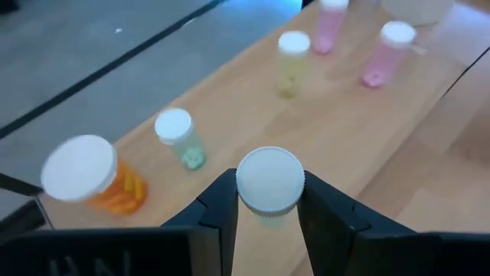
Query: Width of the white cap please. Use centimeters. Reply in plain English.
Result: To grasp the white cap, the gripper must open about 2.7 cm.
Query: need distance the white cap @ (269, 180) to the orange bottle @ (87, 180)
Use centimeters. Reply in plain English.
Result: The direct distance between the white cap and the orange bottle works out to 12.6 cm.
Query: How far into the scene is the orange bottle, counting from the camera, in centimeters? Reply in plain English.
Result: The orange bottle lies at roughly 15.5 cm from the camera.
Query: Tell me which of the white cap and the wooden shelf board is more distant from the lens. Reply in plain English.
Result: Of the white cap and the wooden shelf board, the one sitting further away is the wooden shelf board.
